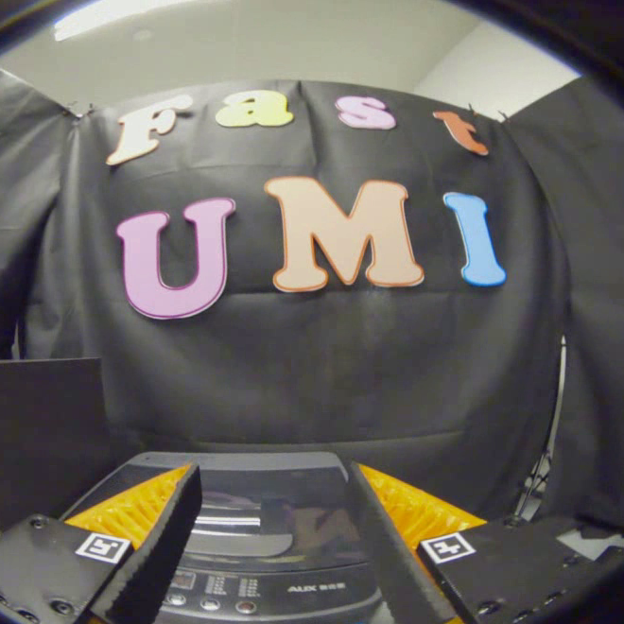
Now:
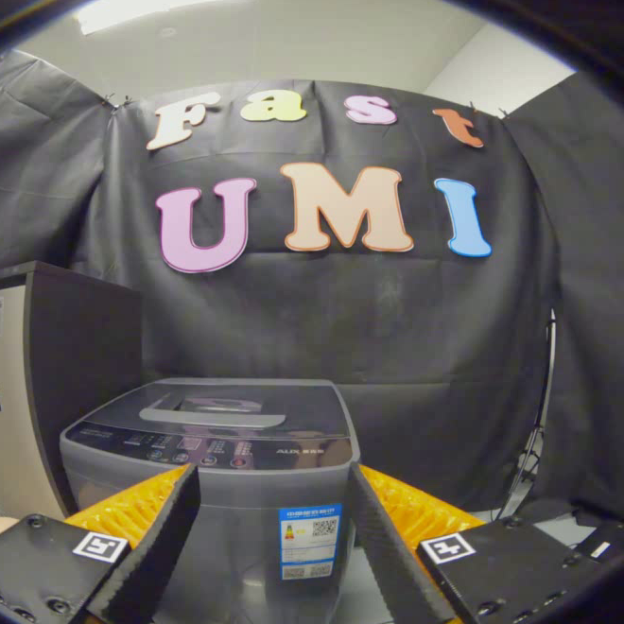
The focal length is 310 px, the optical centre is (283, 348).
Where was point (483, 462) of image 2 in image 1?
[492, 500]
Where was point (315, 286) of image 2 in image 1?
[310, 332]
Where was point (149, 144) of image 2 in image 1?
[110, 158]
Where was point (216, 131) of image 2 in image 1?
[187, 141]
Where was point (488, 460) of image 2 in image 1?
[498, 493]
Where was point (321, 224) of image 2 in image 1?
[317, 256]
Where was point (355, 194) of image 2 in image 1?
[356, 216]
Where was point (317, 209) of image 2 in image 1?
[311, 236]
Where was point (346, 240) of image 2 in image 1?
[347, 275]
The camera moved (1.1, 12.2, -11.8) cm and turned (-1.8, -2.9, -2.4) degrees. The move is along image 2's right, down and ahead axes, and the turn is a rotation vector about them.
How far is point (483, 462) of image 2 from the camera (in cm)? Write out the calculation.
Match in image 1: (492, 500)
Lens distortion: too large to triangulate
Depth ~ 77.9 cm
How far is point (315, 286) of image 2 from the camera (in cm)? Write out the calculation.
Match in image 1: (310, 332)
Lens distortion: too large to triangulate
Depth ~ 74.7 cm
